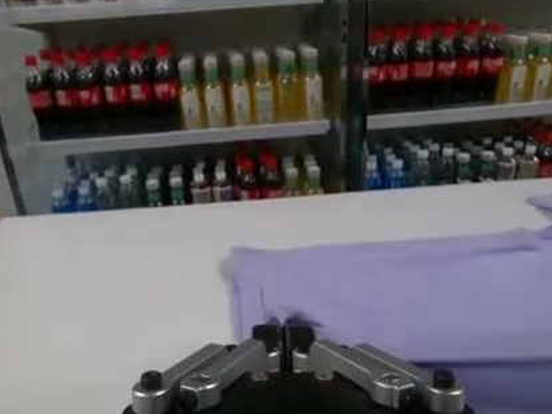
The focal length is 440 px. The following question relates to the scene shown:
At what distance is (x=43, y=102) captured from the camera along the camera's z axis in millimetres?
1230

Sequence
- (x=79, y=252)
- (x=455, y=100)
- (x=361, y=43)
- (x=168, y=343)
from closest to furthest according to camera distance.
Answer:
(x=168, y=343)
(x=79, y=252)
(x=361, y=43)
(x=455, y=100)

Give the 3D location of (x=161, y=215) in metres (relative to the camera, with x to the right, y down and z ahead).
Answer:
(-0.140, 0.011, 0.535)

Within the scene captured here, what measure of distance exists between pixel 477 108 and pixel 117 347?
131.1 centimetres

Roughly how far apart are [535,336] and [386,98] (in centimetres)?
113.4

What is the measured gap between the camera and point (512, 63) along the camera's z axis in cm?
135.9

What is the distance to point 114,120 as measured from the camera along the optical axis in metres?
1.284

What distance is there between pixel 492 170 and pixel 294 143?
64.3 cm

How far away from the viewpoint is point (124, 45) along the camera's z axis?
1369mm

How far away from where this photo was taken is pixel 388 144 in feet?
5.169

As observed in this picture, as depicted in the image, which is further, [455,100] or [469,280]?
[455,100]

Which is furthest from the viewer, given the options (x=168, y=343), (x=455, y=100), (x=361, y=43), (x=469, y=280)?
(x=455, y=100)

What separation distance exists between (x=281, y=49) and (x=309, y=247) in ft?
3.363

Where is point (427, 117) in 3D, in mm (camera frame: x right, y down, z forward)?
(446, -262, 1339)

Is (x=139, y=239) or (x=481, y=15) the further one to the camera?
(x=481, y=15)

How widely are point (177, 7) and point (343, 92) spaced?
1.623 feet

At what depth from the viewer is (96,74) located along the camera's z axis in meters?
1.229

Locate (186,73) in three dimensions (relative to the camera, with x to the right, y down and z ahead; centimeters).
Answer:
(-25.7, -37.8, 126.1)

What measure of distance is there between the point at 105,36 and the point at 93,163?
422 mm

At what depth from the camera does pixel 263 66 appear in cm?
128.7

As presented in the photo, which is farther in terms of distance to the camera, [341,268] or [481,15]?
[481,15]

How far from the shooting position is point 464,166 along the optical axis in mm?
1431

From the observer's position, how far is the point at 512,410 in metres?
0.263
